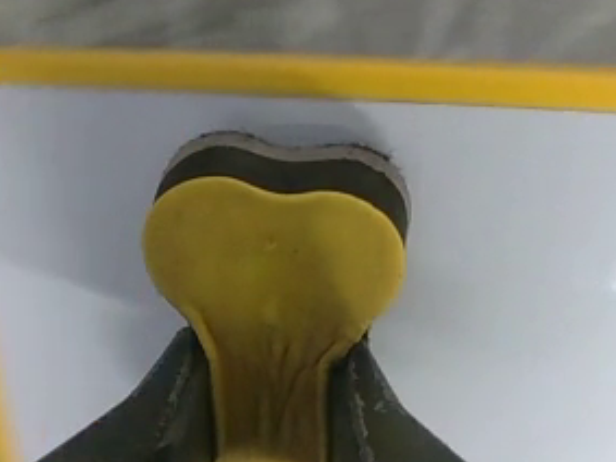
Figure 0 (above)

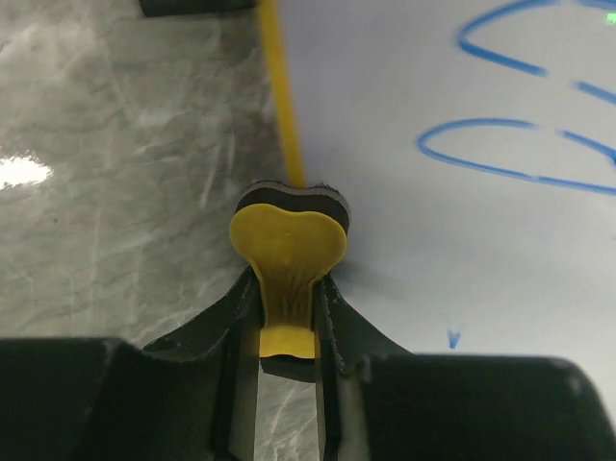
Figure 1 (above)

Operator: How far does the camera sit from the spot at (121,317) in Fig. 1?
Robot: Depth: 15.3 cm.
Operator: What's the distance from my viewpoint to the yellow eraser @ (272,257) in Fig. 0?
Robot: Close to 12.0 cm.
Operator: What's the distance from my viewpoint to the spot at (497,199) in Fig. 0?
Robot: 13.5 cm from the camera.
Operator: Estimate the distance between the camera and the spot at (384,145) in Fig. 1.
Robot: About 12.2 cm.
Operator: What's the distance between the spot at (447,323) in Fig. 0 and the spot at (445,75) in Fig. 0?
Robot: My estimate is 4.3 cm.
